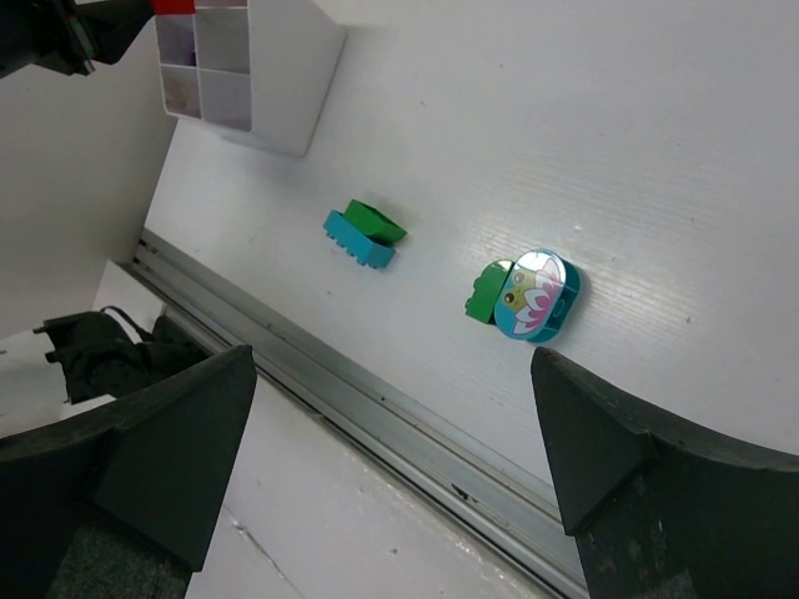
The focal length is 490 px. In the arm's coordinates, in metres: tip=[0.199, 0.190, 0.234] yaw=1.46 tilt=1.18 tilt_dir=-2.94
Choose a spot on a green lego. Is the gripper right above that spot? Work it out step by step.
Green lego: pixel (490, 283)
Where the gripper would land: (599, 381)
Gap right in the image ≈ -0.061 m
Gap up in the image ≈ 0.067 m
Image right, in the arm's axes = (cos(yaw), sin(yaw)) = (cos(1.46), sin(1.46)) = (0.111, 0.994)
Image up, in the arm's axes = (-sin(yaw), cos(yaw)) = (-0.994, 0.111)
Move = gap right * image right + gap up * image up = -0.061 * (0.111, 0.994) + 0.067 * (-0.994, 0.111) = (-0.073, -0.053) m
Target = tip + move = (0.199, 0.190) + (-0.073, -0.053) = (0.126, 0.137) m
Distance to move = sqrt((-0.073)^2 + (-0.053)^2) = 0.090 m
Lined up (within 0.02 m)? 0.090 >= 0.02, so no
